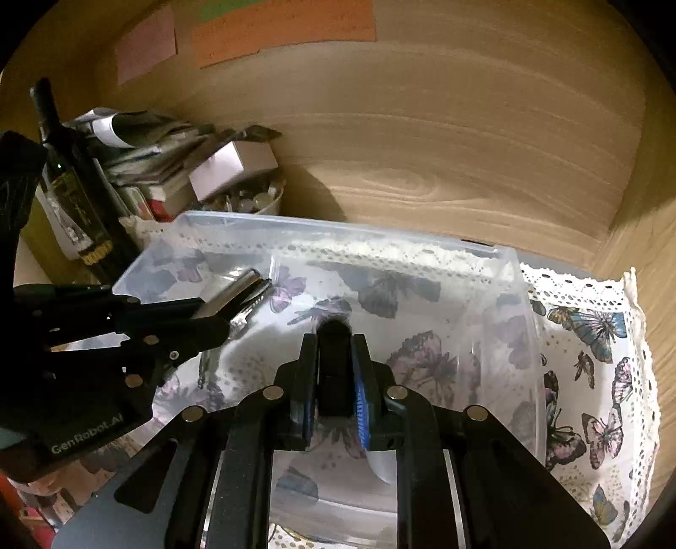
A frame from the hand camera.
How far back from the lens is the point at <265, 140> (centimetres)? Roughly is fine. 25 centimetres
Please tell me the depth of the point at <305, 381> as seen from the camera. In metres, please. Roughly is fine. 0.08 metres
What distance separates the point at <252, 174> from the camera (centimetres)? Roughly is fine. 24 centimetres
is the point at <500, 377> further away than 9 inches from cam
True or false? False
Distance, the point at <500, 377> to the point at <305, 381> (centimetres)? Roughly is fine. 15 centimetres
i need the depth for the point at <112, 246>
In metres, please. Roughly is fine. 0.22 metres
